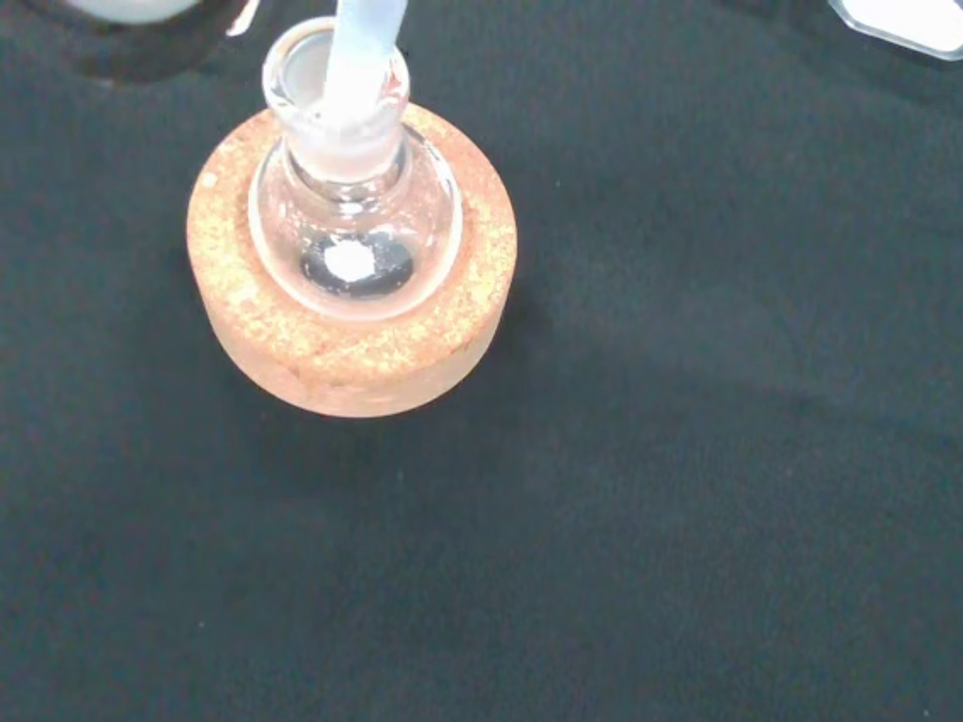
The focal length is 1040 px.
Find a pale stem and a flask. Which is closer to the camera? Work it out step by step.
Pale stem: at (364, 51), depth: about 18.9 cm
Flask: at (354, 212), depth: about 23.3 cm
Comparison: 18.9 < 23.3
Answer: pale stem
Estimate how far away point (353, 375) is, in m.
0.24
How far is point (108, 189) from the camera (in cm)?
27.3
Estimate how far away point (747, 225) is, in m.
0.31
